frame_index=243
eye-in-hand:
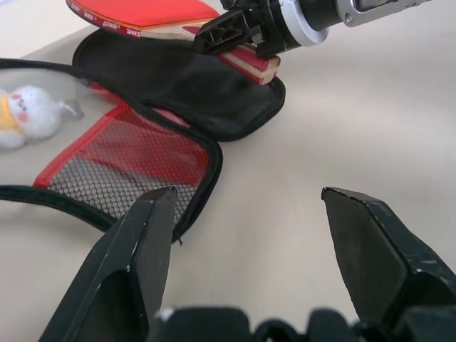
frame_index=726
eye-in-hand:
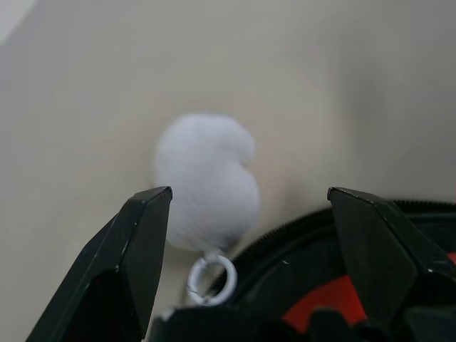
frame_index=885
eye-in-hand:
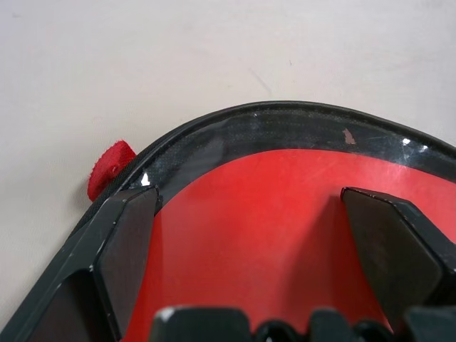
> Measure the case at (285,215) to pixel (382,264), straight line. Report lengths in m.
About 0.036 meters
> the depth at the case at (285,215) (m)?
About 0.104 meters
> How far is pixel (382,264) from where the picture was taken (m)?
About 0.077 meters
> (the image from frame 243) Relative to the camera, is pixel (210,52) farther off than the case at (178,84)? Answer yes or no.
No
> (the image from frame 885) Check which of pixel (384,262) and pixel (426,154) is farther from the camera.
Pixel (426,154)
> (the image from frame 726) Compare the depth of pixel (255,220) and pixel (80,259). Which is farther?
Pixel (255,220)
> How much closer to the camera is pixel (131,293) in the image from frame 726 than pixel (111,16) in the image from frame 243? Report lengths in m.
0.168 meters
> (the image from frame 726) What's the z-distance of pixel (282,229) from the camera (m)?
About 0.135 meters
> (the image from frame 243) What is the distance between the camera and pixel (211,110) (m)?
About 0.271 meters
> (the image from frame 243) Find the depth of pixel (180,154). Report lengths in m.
About 0.232 meters
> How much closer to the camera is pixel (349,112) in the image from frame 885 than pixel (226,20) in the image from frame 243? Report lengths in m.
0.076 meters
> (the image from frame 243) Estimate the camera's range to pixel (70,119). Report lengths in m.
About 0.272 meters
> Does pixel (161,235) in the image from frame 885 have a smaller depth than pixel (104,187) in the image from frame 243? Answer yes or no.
Yes
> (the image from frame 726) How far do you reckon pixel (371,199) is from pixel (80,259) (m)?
About 0.076 meters
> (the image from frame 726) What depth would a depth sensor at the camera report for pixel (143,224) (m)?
About 0.071 meters
